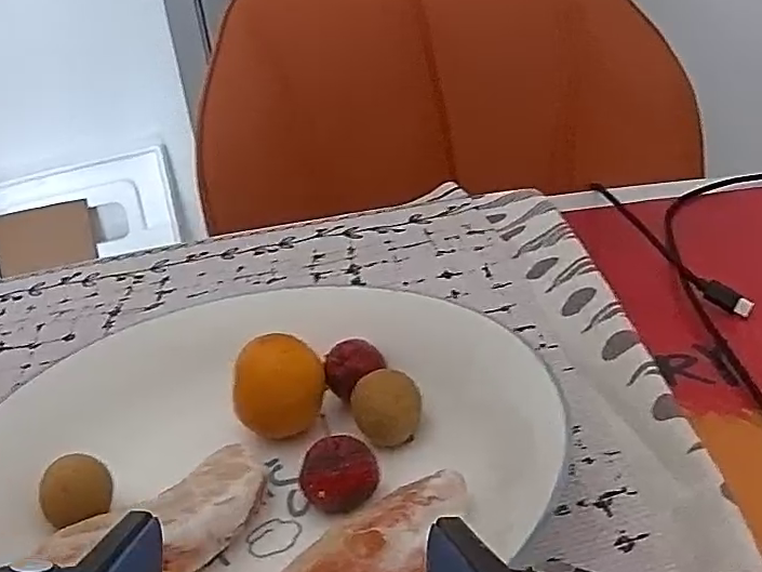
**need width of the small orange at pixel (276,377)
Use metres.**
0.033 metres

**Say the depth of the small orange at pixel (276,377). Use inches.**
11.2 inches

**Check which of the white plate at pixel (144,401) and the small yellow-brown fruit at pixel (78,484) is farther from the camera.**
the white plate

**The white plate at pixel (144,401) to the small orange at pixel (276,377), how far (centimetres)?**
6.4 centimetres

